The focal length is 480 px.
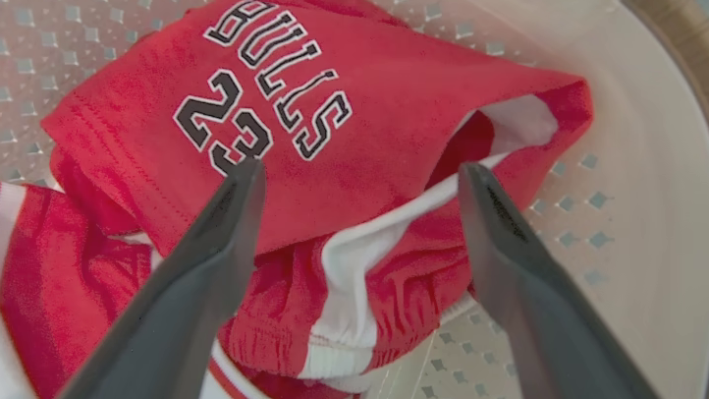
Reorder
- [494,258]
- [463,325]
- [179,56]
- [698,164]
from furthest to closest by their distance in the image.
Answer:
[463,325]
[179,56]
[698,164]
[494,258]

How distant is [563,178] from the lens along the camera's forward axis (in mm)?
184

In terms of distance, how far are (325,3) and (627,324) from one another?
0.479 feet

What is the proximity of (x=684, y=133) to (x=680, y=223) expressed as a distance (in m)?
0.03

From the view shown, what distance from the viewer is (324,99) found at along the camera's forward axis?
6.20 inches

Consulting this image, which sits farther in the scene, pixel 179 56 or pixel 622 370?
pixel 179 56

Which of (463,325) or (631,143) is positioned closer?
(631,143)

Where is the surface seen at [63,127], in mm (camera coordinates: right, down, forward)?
(-95, -23, 153)

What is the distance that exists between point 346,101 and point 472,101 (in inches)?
1.61

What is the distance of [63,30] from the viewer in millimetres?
146

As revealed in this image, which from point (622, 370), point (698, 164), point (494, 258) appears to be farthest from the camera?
point (698, 164)

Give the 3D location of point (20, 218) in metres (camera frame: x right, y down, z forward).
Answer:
(-0.104, 0.006, 0.148)

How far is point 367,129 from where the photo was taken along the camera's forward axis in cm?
15.7

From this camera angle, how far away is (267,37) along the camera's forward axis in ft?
0.52

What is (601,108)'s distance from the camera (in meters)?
0.16

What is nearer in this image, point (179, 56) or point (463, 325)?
point (179, 56)

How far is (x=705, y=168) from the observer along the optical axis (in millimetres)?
136

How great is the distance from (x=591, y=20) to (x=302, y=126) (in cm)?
9.3

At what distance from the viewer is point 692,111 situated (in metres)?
0.13

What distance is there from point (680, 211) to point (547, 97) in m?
0.05

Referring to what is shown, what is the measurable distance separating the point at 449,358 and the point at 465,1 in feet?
0.54

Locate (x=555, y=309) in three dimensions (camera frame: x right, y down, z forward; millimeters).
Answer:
(29, 16, 71)

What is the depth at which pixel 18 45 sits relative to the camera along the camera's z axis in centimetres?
13.5
